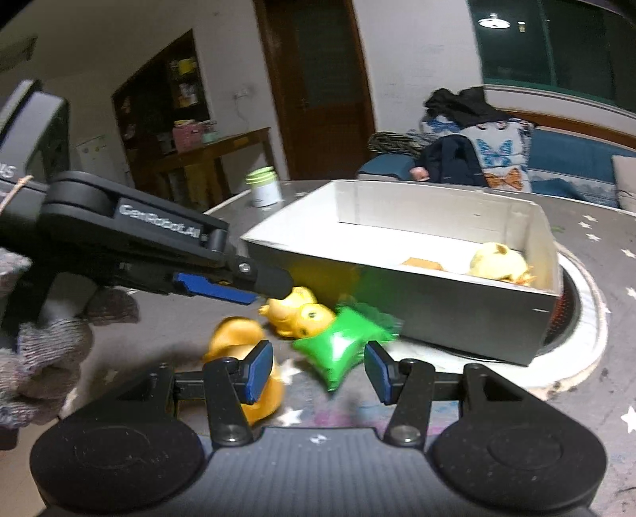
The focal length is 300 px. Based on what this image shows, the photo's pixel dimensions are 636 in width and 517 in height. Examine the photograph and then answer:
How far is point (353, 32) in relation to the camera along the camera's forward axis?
1.549m

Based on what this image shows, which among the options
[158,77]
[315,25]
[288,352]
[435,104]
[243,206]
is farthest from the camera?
[158,77]

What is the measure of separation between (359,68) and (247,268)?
85.22 inches

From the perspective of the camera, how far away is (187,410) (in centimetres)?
20.6

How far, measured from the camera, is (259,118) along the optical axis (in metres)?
2.347

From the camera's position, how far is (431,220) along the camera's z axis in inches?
14.34

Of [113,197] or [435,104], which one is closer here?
[113,197]

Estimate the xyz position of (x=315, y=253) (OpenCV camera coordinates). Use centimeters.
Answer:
(-0.1, -1.8, 24.2)

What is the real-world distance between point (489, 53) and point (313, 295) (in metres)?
2.681

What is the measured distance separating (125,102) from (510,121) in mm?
4656

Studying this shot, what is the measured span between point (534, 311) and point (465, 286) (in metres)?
0.055

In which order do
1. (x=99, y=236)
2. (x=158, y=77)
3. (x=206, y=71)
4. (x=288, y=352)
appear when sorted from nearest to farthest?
1. (x=99, y=236)
2. (x=288, y=352)
3. (x=206, y=71)
4. (x=158, y=77)

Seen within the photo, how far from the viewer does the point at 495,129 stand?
1236mm

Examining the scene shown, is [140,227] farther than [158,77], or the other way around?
[158,77]

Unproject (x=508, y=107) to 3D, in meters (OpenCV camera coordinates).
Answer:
(1.470, -1.295, 1.643)

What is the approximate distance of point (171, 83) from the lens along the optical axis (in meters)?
2.612

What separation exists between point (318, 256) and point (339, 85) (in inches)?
92.55

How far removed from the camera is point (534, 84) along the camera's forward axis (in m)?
1.542

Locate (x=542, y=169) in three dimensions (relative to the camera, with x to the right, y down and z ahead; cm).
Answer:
(136.3, -64.4, 131.6)

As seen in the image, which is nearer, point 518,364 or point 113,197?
point 113,197

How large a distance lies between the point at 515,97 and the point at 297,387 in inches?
99.36

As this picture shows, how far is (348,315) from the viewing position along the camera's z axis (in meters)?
0.227

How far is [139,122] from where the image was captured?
3.202 meters
